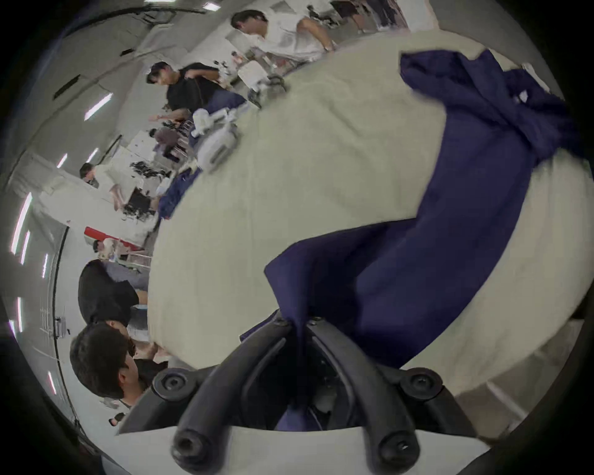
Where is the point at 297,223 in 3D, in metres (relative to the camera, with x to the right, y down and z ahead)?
(0.000, -0.022, 0.266)

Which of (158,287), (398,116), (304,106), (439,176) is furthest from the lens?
(158,287)

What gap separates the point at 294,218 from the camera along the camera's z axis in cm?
27.2

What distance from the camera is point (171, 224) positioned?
658mm

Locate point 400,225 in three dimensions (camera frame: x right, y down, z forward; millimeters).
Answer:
(118, -15, 180)

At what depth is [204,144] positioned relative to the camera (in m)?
0.49

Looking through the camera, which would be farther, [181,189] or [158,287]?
[181,189]

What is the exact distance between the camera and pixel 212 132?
48.4 centimetres

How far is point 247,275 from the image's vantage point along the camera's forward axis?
29.0 centimetres

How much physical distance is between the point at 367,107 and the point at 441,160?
0.626 feet

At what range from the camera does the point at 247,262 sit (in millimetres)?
298

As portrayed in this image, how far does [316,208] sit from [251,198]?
0.521ft

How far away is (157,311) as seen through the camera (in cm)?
53.5

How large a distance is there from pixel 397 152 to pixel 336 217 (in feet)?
0.44

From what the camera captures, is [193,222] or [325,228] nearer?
[325,228]

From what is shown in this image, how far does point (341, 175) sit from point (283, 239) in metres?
0.13

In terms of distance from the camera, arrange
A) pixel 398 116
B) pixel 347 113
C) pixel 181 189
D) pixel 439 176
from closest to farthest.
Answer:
pixel 439 176 → pixel 398 116 → pixel 347 113 → pixel 181 189

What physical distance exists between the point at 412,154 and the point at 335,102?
9.41 inches

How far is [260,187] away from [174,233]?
496 millimetres

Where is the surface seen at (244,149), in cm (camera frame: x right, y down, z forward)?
(-15.1, -25.5, 45.2)

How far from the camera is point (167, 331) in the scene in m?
0.44

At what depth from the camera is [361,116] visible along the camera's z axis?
264 mm

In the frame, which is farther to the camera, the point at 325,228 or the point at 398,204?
the point at 325,228
